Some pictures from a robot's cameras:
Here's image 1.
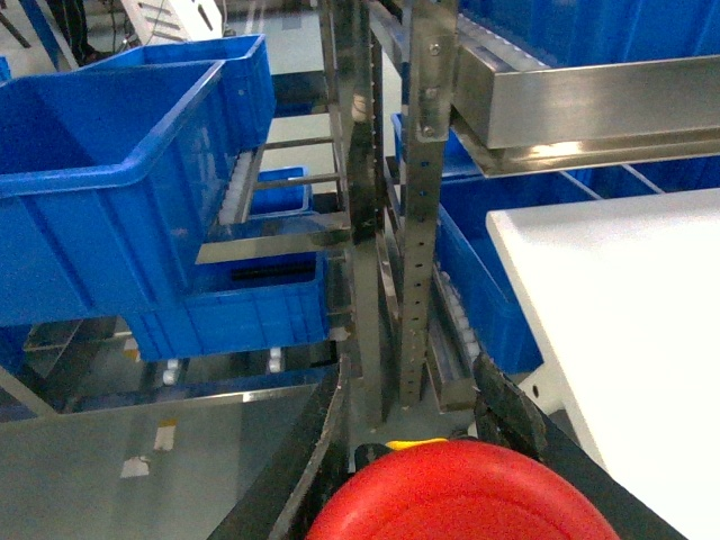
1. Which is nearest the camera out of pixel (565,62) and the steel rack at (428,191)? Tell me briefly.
Should be pixel (565,62).
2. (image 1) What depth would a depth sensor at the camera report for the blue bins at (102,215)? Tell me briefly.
Somewhere near 408mm.
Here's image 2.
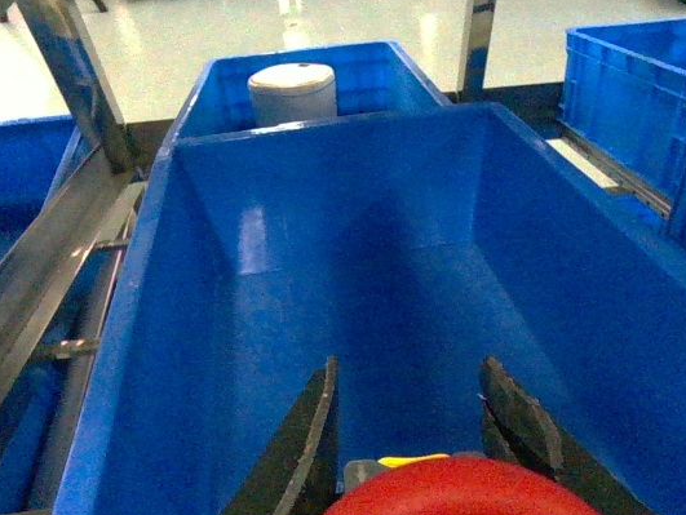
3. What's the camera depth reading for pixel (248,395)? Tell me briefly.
Roughly 477mm.
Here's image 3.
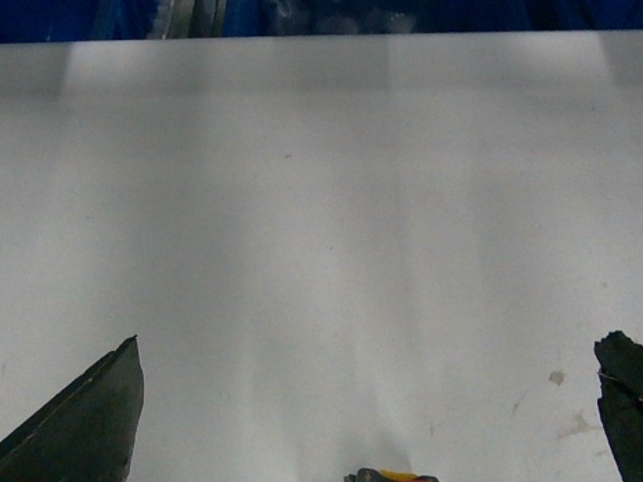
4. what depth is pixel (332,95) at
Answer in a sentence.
I'd estimate 259mm.
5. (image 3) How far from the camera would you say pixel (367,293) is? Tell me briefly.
Estimated at 218mm.
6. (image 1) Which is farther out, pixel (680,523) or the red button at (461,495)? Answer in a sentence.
That's pixel (680,523).
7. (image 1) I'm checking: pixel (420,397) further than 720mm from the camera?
Yes.
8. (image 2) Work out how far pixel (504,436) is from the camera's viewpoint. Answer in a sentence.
Pixel (504,436) sits about 80mm away.
